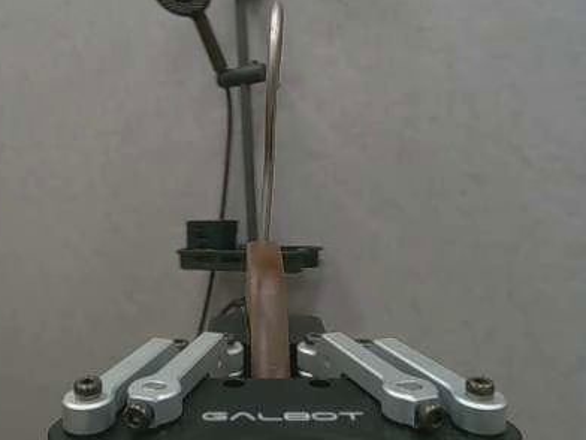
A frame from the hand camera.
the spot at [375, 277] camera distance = 45.3 in
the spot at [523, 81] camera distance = 39.7 in
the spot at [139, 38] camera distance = 53.8 in
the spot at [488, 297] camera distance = 41.9 in
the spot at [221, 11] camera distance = 49.2 in
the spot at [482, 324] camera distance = 42.2 in
